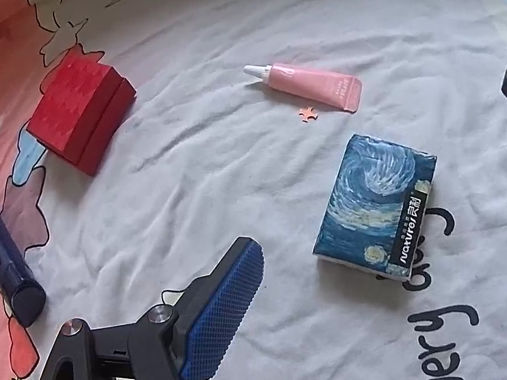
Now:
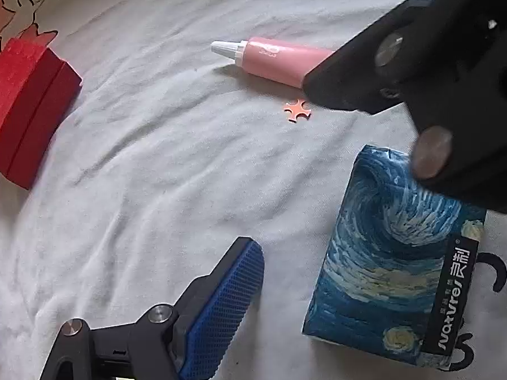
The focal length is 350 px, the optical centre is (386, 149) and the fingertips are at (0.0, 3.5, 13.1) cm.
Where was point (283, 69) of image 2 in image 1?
[297, 85]
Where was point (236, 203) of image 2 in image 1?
[267, 176]
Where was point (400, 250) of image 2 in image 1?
[375, 197]
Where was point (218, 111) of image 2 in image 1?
[251, 115]
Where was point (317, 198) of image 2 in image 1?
[322, 171]
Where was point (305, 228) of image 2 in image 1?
[314, 192]
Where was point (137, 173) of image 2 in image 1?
[191, 159]
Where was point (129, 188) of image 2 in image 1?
[185, 169]
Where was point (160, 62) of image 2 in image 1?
[204, 79]
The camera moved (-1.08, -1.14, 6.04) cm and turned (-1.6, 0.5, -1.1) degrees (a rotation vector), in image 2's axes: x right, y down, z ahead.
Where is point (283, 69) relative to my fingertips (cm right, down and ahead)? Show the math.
In image 1: (297, 85)
Lens distortion: small
With the camera's turn undone = (297, 85) rotated by (1.6, -0.5, 1.1) degrees = (295, 73)
Shift in x = 295 - 283 = 12 px
Pixels from centre = 295 - 386 = -91 px
Depth = (focal length × move right - pixels from centre × move ahead) / shift = (350 × (-1.08) - (-91) × 6.04) / 12 = (-378 - (-549.64)) / 12 = 171.64 / 12 = 14.3 cm
Right of the camera ≈ -4.4 cm
Down from the camera ≈ -3.4 cm
From the fingertips = (right, down, depth) - fingertips = (-4.4, -3.4, 14.3) - (0.0, 3.5, 13.1) = (-4.4, -6.9, 1.2) cm
Between the fingers? no
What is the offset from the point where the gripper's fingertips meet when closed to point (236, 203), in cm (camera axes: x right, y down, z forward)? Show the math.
In image 1: (267, 176)
Lens distortion: too large to triangulate
Depth by eye ≈ 11.7 cm
Right of the camera ≈ -5.4 cm
Down from the camera ≈ 2.0 cm
From the fingertips = (right, down, depth) - fingertips = (-5.4, 2.0, 11.7) - (0.0, 3.5, 13.1) = (-5.4, -1.5, -1.4) cm
Between the fingers? no
